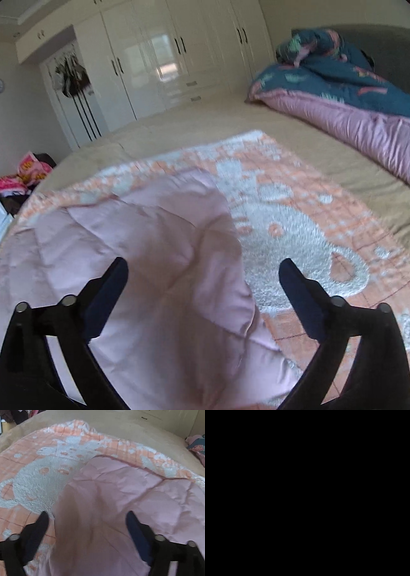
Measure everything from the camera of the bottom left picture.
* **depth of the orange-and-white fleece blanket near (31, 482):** 24.2 cm
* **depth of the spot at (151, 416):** 199.1 cm
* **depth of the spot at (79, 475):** 19.4 cm
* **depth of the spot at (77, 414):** 72.7 cm
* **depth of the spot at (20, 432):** 38.8 cm
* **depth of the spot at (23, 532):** 6.9 cm
